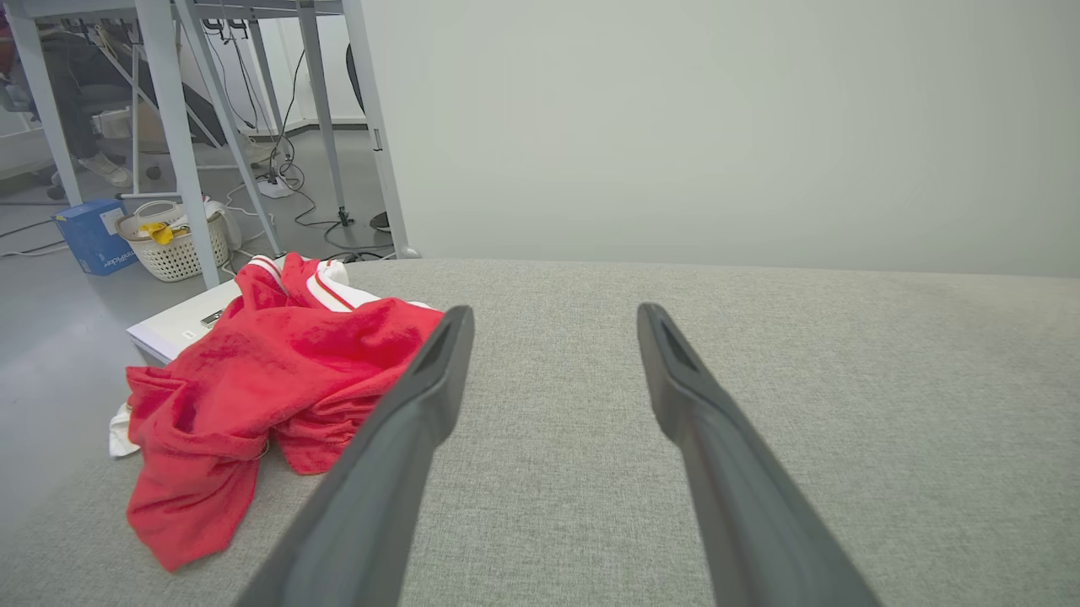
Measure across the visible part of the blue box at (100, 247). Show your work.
Physical span ~ 19.5 cm
Edge pixels: (85, 203), (110, 273)
Apparent span = sqrt((110 - 85)**2 + (273 - 203)**2) = 74 px
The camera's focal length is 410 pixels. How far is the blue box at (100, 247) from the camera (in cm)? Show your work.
Distance = focal length * physical span / apparent span = 410 * 19.5 / 74 = 108.0 cm
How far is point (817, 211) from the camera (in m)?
0.581
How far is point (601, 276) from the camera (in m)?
0.405
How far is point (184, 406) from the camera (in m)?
0.208
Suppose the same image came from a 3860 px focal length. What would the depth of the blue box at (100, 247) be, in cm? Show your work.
Distance = focal length * physical span / apparent span = 3860 * 19.5 / 74 = 1017.2 cm
